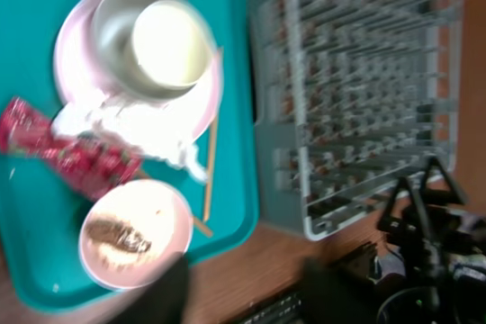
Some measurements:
How far do I need to slide sideways to line up with the pale pink plate @ 142,194, in cm?
Answer: left: 12.3 cm
whats the distance to the teal tray @ 6,28 from the gripper fingers
[cm]
Answer: 32.8 cm
How much approach distance remains between the fingertips and the pale pink plate @ 142,194, in cm?
Answer: 22.4 cm
